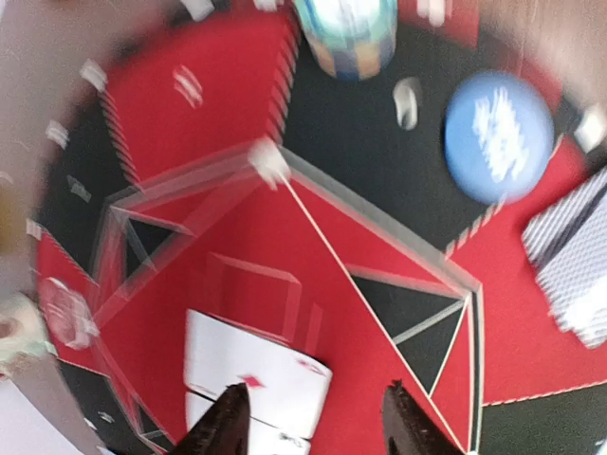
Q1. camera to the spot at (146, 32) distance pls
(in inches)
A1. 6.1 in or so.

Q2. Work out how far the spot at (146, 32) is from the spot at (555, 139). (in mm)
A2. Just about 234 mm.

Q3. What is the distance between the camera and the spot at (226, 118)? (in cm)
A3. It's 15.0 cm away.

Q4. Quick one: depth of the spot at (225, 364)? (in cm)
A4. Depth: 17.4 cm.

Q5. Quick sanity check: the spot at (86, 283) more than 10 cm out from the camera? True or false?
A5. True.

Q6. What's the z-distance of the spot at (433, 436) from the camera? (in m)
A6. 0.061 m.

